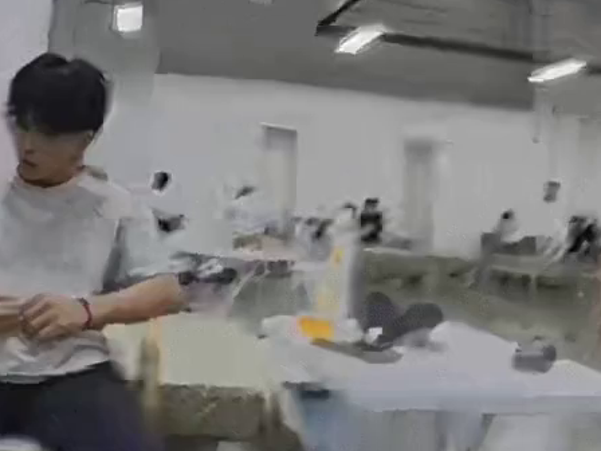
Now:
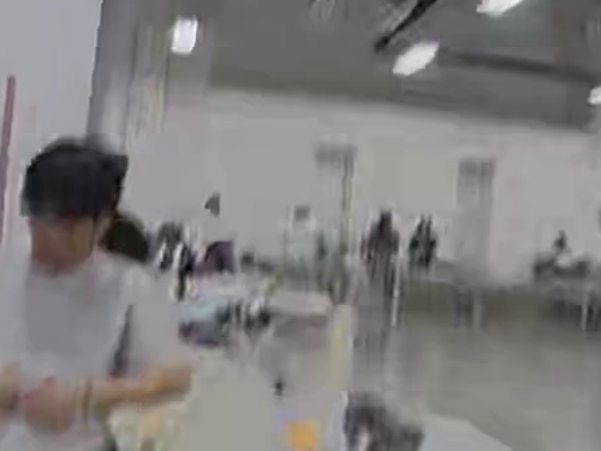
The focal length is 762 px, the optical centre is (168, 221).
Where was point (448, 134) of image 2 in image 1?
[392, 116]
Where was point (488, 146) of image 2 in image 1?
[432, 127]
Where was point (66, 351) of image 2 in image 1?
[56, 267]
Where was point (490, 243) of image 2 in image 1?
[436, 220]
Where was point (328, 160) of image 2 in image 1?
[273, 140]
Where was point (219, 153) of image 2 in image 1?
[165, 132]
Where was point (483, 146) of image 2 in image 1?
[427, 127]
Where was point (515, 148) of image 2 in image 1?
[459, 128]
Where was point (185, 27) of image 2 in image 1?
[130, 9]
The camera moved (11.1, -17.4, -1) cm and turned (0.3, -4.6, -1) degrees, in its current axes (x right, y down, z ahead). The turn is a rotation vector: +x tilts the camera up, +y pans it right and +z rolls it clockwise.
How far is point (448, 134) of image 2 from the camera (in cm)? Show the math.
In image 1: (392, 116)
Lens distortion: too large to triangulate
Depth ≈ 921.8 cm
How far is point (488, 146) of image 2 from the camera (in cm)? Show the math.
In image 1: (432, 127)
Lens distortion: too large to triangulate
Depth ≈ 919.6 cm
